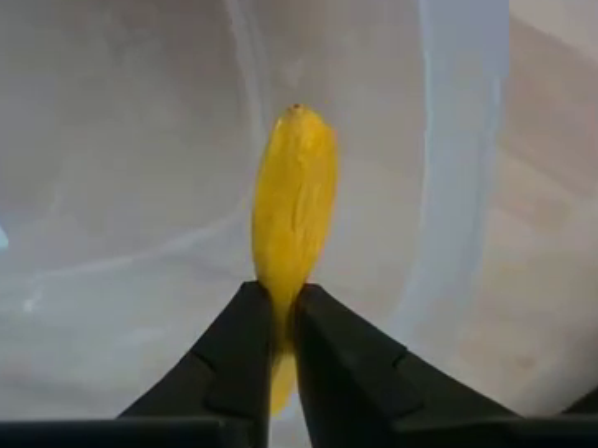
Measured from the camera, the spot at column 71, row 162 is 12 cm away.
When the spot at column 200, row 387 and the spot at column 404, row 155 are compared by camera distance, the farther is the spot at column 404, row 155.
From the camera's viewpoint, the closer of the spot at column 140, row 7 and the spot at column 145, row 252 is the spot at column 140, row 7.
From where the picture was taken, the spot at column 345, row 109 is about 13 cm away.
The estimated depth of the spot at column 475, row 28 from the camera is 12 cm.
From the spot at column 475, row 28 to the spot at column 140, row 7 it is 7 cm.
Taking depth into account, the spot at column 345, row 109 and the spot at column 200, row 387 are 8 cm apart.
